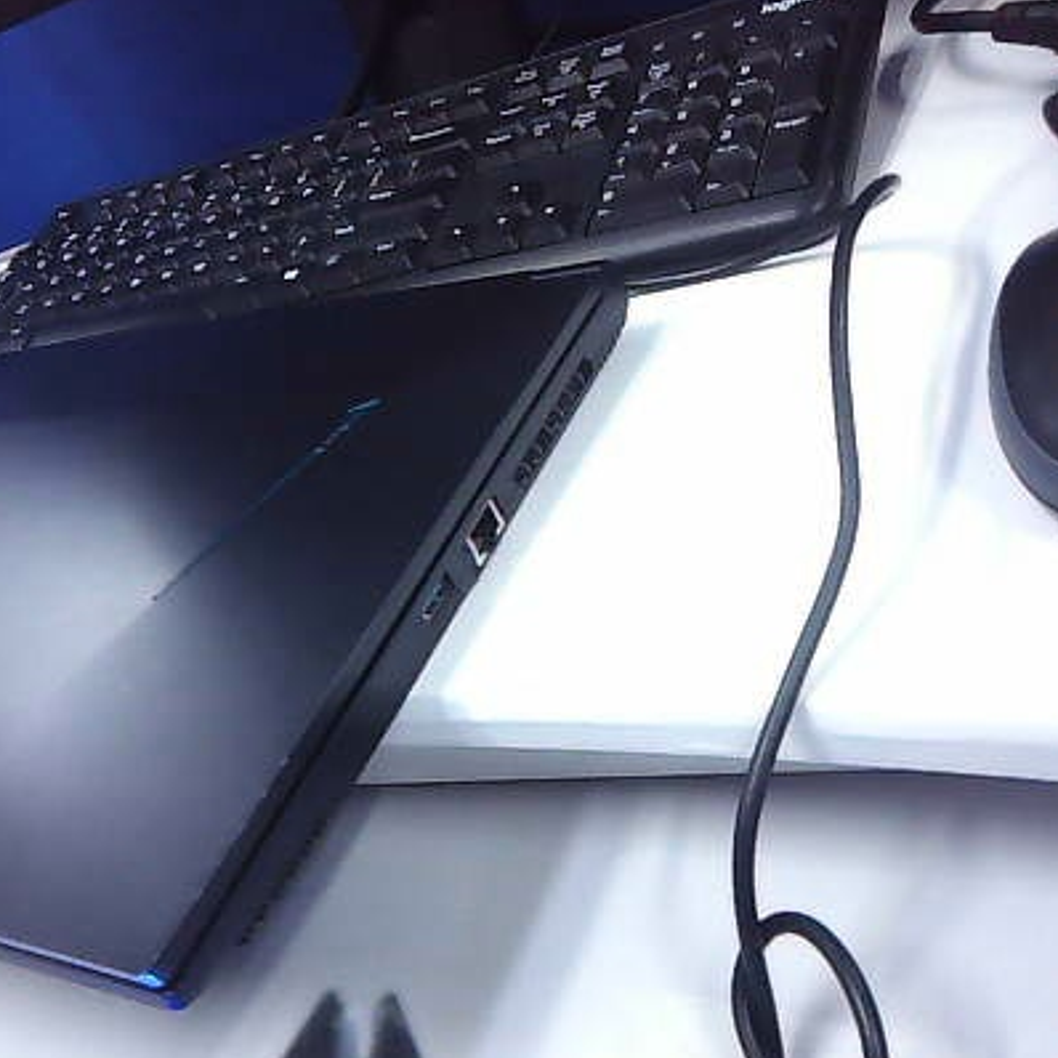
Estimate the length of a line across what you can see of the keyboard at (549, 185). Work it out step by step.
Actual span: about 36.9 cm
Opposite edges: (15, 348), (867, 89)
Span in the image = sqrt((867 - 15)^2 + (348 - 89)^2) = 890 px
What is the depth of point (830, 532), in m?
0.265
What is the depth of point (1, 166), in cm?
77.2
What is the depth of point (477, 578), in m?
0.300
